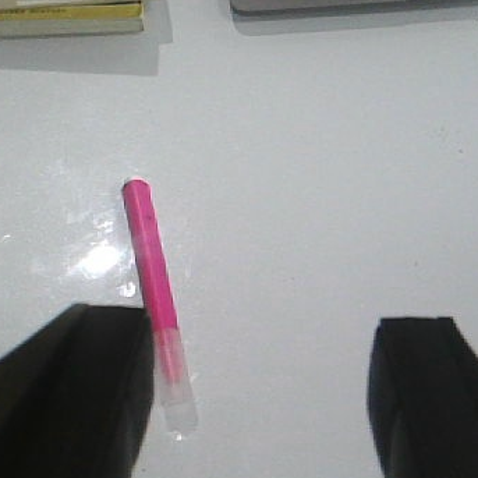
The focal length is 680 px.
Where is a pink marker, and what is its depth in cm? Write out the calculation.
Pixel: (170, 369)
Opposite edges: (131, 179), (184, 434)
Size in pixels = sqrt((184 - 131)**2 + (434 - 179)**2) = 260 px
Physical size ~ 14.1 cm
Depth = focal length * physical size / size in pixels = 680 * 14.1 / 260 = 36.9 cm
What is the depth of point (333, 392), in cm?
34.6
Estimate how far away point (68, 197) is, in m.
0.395
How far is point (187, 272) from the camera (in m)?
0.375
